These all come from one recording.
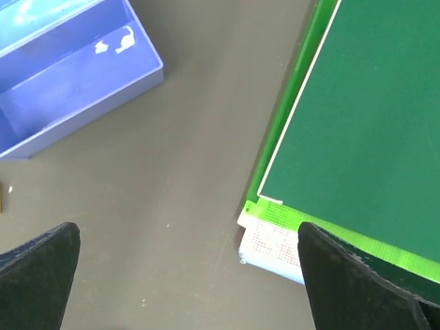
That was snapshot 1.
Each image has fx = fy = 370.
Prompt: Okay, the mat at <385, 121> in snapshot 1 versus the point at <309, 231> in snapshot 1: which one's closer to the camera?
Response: point at <309, 231> in snapshot 1

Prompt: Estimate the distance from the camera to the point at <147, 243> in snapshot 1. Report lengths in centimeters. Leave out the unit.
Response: 38.0

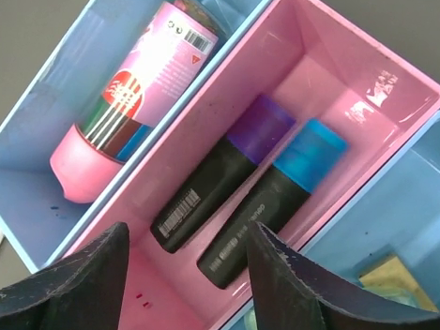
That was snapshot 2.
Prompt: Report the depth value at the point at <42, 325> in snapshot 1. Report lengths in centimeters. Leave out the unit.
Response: 10.7

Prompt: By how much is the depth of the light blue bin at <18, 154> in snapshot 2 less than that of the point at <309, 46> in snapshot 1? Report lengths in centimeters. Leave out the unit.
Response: 17.3

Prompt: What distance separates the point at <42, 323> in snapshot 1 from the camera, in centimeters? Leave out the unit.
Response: 10.7

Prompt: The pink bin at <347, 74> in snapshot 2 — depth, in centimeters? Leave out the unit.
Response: 18.8

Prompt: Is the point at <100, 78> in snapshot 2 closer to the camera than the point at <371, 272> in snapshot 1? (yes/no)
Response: no

